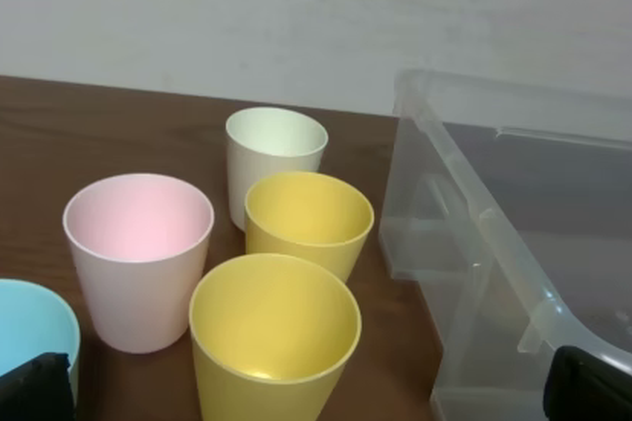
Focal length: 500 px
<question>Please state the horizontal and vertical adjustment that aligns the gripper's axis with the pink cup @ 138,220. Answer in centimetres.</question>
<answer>Left by 9.6 cm / down by 6.8 cm</answer>
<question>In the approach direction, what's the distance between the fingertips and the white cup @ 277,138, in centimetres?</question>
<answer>30.1 cm</answer>
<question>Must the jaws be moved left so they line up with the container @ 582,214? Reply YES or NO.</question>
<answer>NO</answer>
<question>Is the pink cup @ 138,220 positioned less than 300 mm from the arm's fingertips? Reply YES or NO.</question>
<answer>YES</answer>
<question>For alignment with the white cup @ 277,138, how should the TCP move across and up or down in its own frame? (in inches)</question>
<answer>Left by 0.7 in / down by 2.2 in</answer>
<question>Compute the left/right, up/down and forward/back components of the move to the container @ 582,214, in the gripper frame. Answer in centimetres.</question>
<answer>Right by 25.6 cm / down by 13.5 cm / forward by 32.5 cm</answer>
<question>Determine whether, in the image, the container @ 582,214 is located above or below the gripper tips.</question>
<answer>Above</answer>
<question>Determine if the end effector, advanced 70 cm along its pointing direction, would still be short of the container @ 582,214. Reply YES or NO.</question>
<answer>NO</answer>
